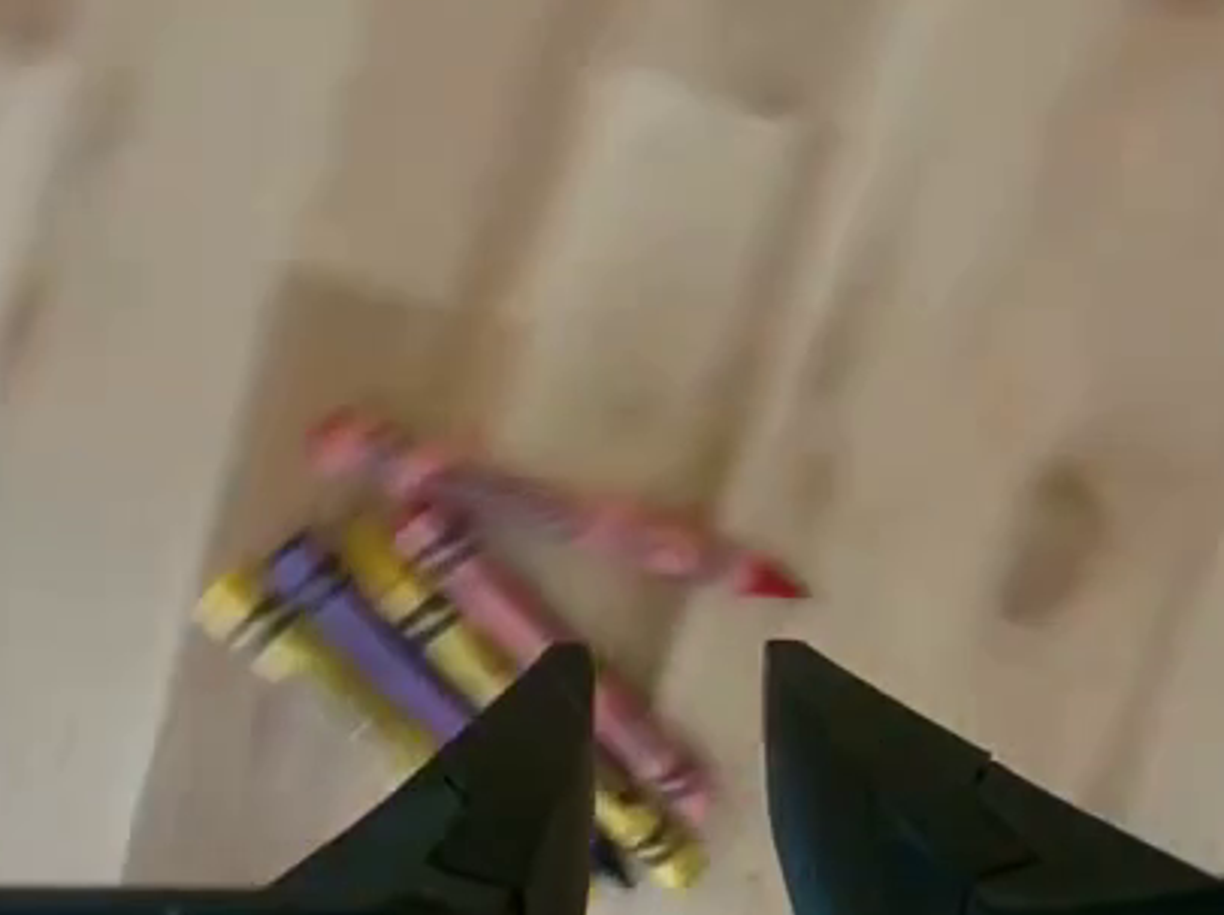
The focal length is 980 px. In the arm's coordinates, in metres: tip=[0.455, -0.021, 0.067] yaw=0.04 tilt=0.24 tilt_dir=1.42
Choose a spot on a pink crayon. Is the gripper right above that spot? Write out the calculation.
Pink crayon: pixel (500, 605)
Where the gripper would land: (634, 579)
Error right in the image ~ -0.025 m
Error up in the image ~ -0.004 m
Image right, in the arm's axes = (cos(yaw), sin(yaw)) = (cos(0.04), sin(0.04)) = (0.999, 0.040)
Image up, in the arm's axes = (-sin(yaw), cos(yaw)) = (-0.040, 0.999)
Move = error right * image right + error up * image up = -0.025 * (0.999, 0.040) + (-0.004) * (-0.040, 0.999) = (-0.025, -0.005) m
Goal = tip + move = (0.455, -0.021) + (-0.025, -0.005) = (0.430, -0.026) m
Length of the move = sqrt((-0.025)**2 + (-0.005)**2) = 0.025 m
Lined up (within 0.02 m)? 0.025 >= 0.02, so no
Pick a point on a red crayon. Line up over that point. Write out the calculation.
Red crayon: pixel (358, 442)
Where the gripper would land: (634, 579)
Error right in the image ~ -0.050 m
Error up in the image ~ 0.026 m
Image right, in the arm's axes = (cos(yaw), sin(yaw)) = (cos(0.04), sin(0.04)) = (0.999, 0.040)
Image up, in the arm's axes = (-sin(yaw), cos(yaw)) = (-0.040, 0.999)
Move = error right * image right + error up * image up = -0.050 * (0.999, 0.040) + 0.026 * (-0.040, 0.999) = (-0.051, 0.024) m
Goal = tip + move = (0.455, -0.021) + (-0.051, 0.024) = (0.404, 0.003) m
Length of the move = sqrt((-0.051)**2 + 0.024**2) = 0.056 m
Lined up before the move (within 0.02 m)? 0.056 >= 0.02, so no
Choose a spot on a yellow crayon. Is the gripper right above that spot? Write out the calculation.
Yellow crayon: pixel (412, 605)
Where the gripper would land: (634, 579)
Error right in the image ~ -0.041 m
Error up in the image ~ -0.004 m
Image right, in the arm's axes = (cos(yaw), sin(yaw)) = (cos(0.04), sin(0.04)) = (0.999, 0.040)
Image up, in the arm's axes = (-sin(yaw), cos(yaw)) = (-0.040, 0.999)
Move = error right * image right + error up * image up = -0.041 * (0.999, 0.040) + (-0.004) * (-0.040, 0.999) = (-0.041, -0.006) m
Goal = tip + move = (0.455, -0.021) + (-0.041, -0.006) = (0.414, -0.027) m
Length of the move = sqrt((-0.041)**2 + (-0.006)**2) = 0.041 m
Lined up (within 0.02 m)? 0.041 >= 0.02, so no
